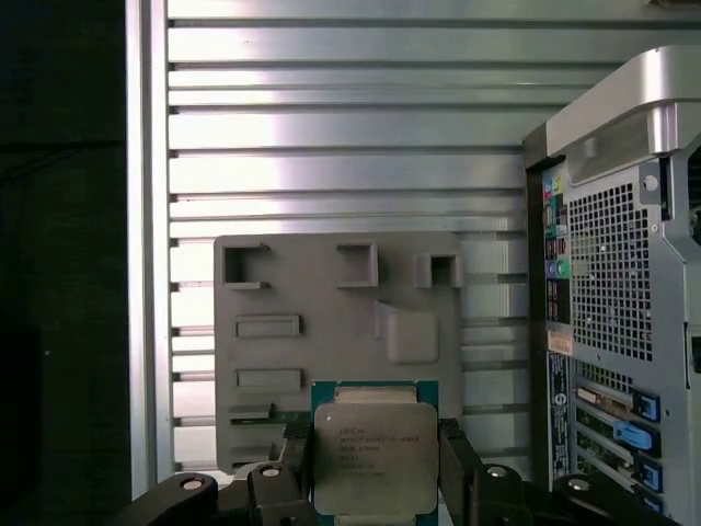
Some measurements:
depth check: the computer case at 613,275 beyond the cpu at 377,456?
Yes

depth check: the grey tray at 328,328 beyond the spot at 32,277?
No

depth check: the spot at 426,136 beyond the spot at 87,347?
No

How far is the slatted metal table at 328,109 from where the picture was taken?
0.397 meters

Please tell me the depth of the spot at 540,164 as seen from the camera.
0.367 meters

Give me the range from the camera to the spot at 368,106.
0.398 meters

